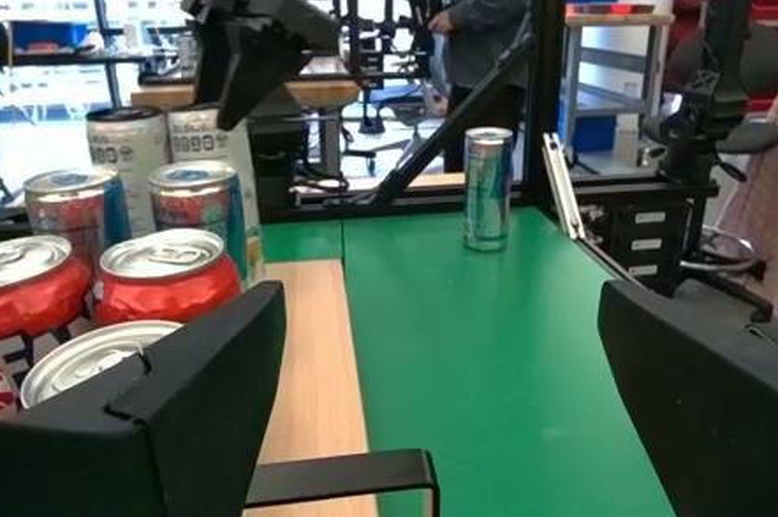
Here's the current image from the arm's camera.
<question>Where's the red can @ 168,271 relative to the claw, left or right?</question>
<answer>Left</answer>
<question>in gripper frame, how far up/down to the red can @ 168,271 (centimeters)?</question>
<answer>5.8 cm down</answer>
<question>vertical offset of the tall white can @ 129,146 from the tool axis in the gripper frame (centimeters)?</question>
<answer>4.3 cm down</answer>
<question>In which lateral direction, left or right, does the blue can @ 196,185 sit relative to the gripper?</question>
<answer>Left</answer>
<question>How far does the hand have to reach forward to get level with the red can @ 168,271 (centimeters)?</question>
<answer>Approximately 13.2 cm</answer>
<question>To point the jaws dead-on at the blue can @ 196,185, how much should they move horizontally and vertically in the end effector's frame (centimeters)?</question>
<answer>12.6 cm to the left, 4.7 cm down</answer>
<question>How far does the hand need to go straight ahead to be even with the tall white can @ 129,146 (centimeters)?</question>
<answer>Approximately 30.1 cm</answer>
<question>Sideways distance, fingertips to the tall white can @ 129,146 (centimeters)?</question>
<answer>19.9 cm to the left</answer>
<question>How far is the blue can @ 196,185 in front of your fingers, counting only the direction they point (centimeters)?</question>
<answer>Approximately 22.4 cm</answer>
